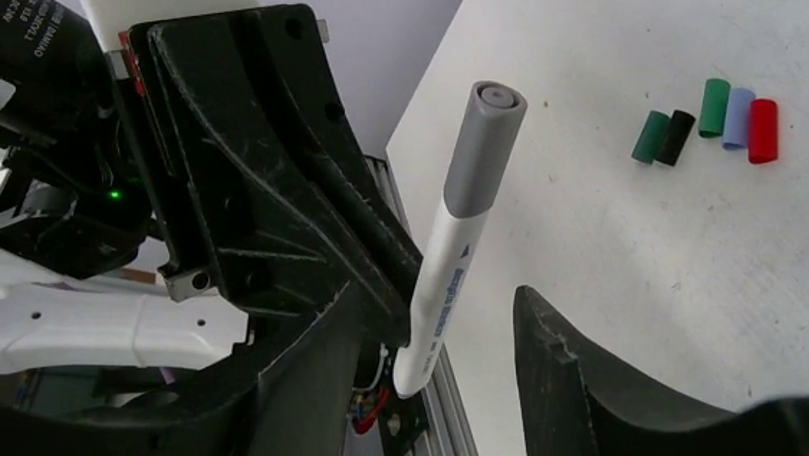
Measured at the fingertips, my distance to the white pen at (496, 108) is 2.2 in.
